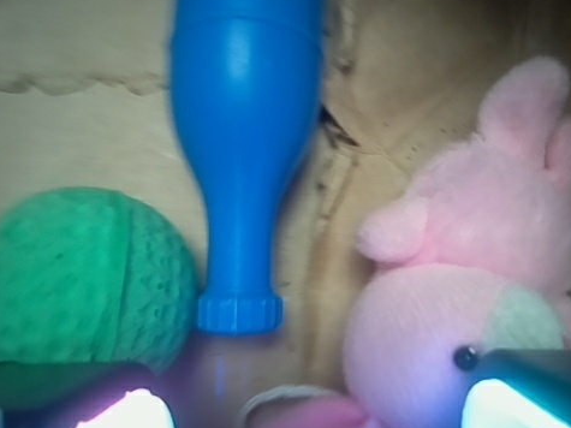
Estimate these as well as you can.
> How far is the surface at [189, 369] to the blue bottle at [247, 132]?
5.8 centimetres.
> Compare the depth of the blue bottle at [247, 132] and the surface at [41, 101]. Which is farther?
The surface at [41, 101].
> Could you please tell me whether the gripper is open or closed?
It is open.
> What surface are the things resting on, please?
Worn brown cardboard.
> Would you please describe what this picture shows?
A blue bottle-shaped object, a textured green ball and a pink plush toy lie on worn brown cardboard, with the gripper's fingers visible at the bottom corners.
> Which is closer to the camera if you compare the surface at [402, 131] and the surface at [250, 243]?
The surface at [250, 243].
